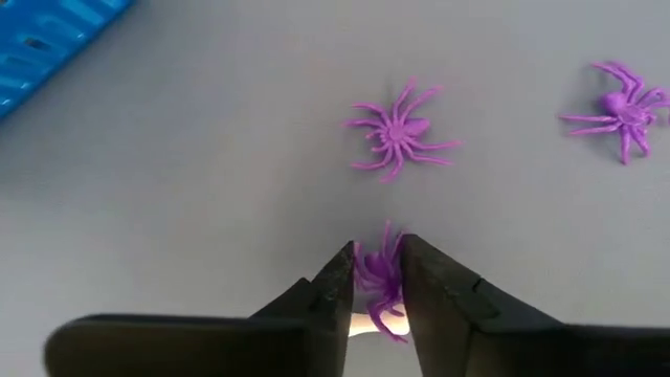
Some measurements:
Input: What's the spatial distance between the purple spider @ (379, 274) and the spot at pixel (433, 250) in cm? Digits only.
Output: 2.1
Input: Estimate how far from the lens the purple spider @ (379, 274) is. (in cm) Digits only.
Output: 10.3
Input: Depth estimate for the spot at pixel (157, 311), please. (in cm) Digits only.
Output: 10.3
